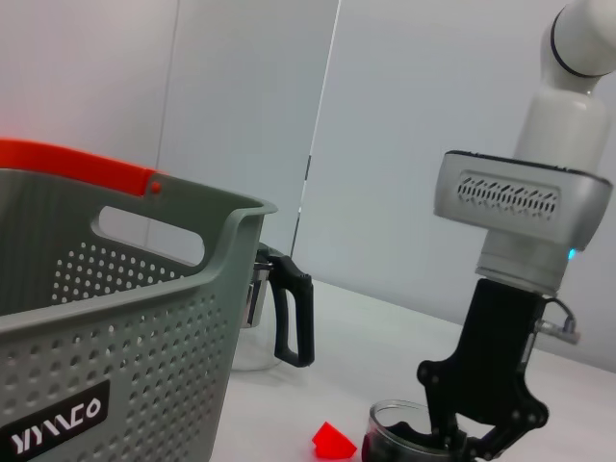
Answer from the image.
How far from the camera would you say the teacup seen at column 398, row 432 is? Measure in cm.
44.2 centimeters
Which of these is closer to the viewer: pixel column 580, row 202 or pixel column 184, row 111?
pixel column 580, row 202
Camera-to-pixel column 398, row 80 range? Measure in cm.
92.2 centimeters
